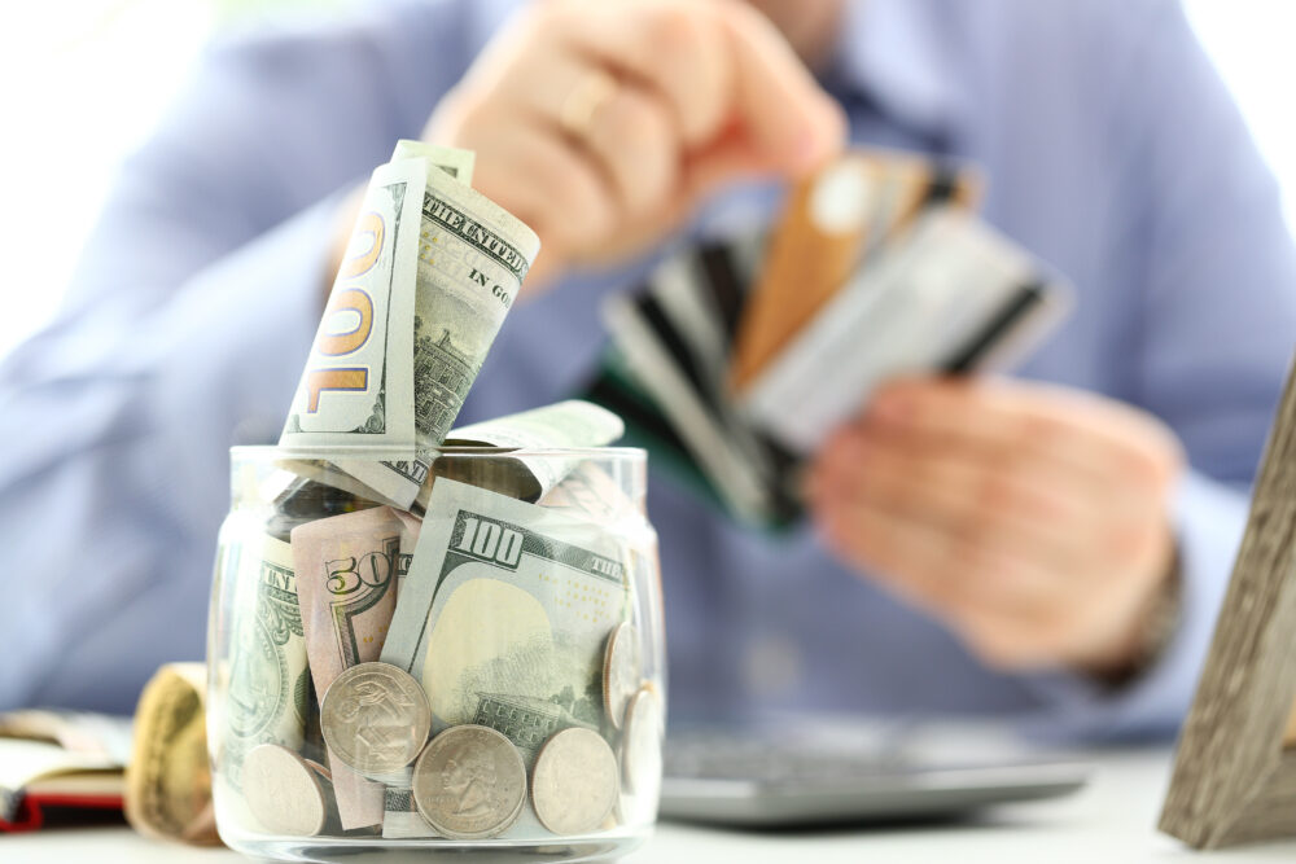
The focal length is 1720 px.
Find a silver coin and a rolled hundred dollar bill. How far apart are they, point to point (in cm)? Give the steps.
Silver coin: at (375, 718), depth: about 36.5 cm
Rolled hundred dollar bill: at (407, 327), depth: about 37.5 cm
Gap in the image plane: about 8.4 cm
Depth gap = 37.5 - 36.5 = 1.0 cm
Straight-line distance = sqrt(gap in the image plane^2 + depth gap^2) = sqrt(8.4^2 + 1.0^2) = 8.5 cm
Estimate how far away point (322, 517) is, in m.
0.372
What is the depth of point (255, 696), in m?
0.376
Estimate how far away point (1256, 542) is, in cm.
41.2
